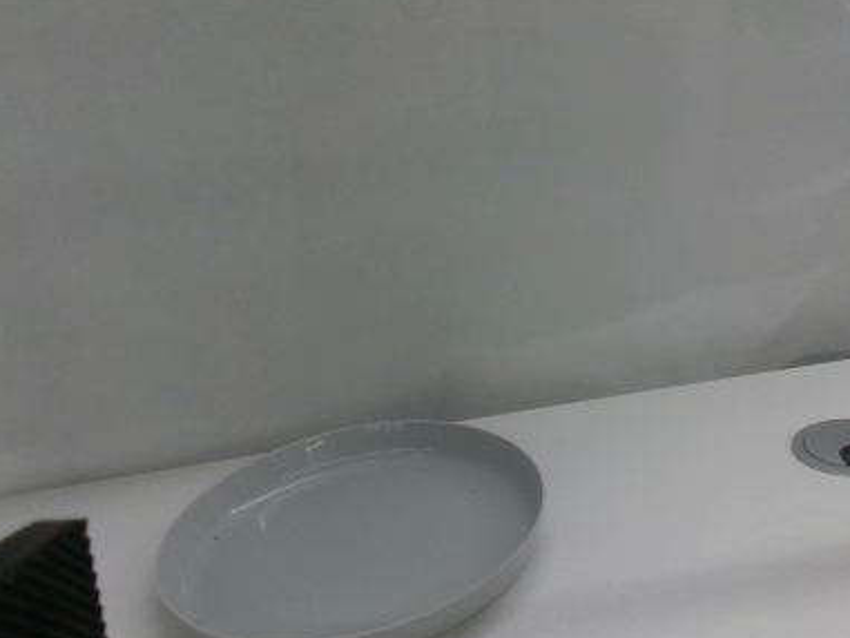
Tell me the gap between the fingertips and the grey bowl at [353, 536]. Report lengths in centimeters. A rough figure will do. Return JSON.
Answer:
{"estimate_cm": 40}
